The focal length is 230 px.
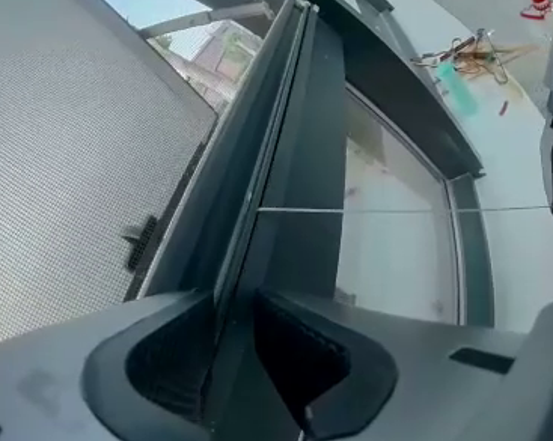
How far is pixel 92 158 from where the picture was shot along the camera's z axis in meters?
0.330

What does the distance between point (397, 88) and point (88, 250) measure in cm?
72.2

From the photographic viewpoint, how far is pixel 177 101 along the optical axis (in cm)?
48.3

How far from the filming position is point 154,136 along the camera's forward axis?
436 mm

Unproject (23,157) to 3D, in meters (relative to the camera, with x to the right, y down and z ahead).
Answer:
(-0.416, -0.086, 0.229)

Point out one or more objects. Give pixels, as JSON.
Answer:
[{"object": "thin pull cord", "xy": [407, 211]}]

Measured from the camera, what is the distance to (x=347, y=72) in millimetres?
437

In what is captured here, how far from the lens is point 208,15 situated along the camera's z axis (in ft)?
1.055

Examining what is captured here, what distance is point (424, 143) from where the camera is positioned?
0.585 metres

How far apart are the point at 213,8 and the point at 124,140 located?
33.1 cm

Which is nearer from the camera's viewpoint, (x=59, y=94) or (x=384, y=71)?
(x=59, y=94)

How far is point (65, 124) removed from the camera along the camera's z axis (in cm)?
28.3

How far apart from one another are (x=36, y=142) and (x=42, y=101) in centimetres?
8.3

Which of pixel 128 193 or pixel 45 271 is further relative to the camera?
pixel 128 193

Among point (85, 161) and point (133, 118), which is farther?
point (133, 118)

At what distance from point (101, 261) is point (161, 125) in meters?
0.325

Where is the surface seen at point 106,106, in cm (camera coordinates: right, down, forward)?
(-34.4, -22.6, 34.4)

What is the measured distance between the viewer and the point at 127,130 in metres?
0.385
